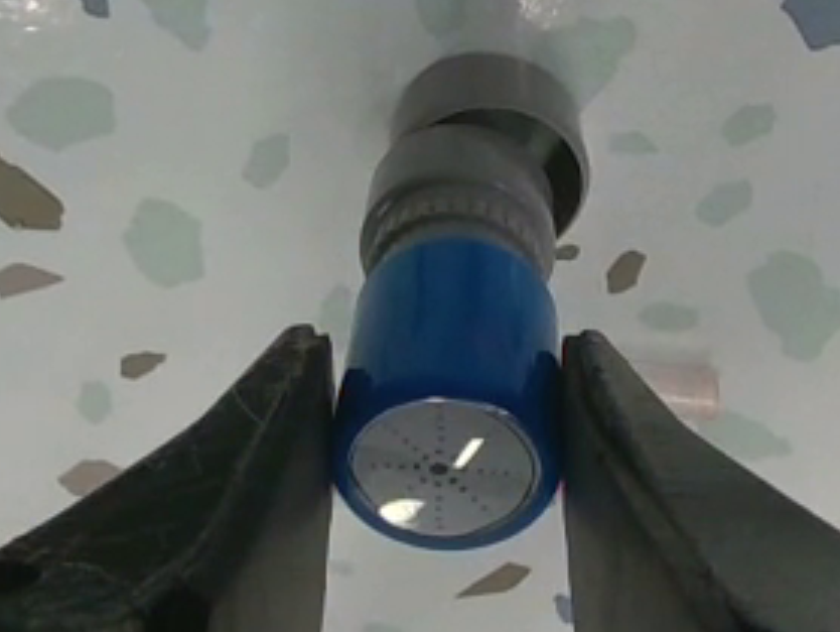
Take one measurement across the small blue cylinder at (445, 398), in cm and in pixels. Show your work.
Physical size: about 3.6 cm
Edges: (445, 240), (445, 548)
Size in the image = 548 - 240 = 308 px
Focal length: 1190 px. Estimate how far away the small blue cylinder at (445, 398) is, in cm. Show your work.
Distance = focal length * physical size / size in the image = 1190 * 3.6 / 308 = 13.9 cm
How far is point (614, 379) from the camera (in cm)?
11.7
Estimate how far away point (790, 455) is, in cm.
24.9
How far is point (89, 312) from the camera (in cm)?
22.6
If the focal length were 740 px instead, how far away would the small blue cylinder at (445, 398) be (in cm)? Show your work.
Distance = focal length * physical size / size in the image = 740 * 3.6 / 308 = 8.6 cm
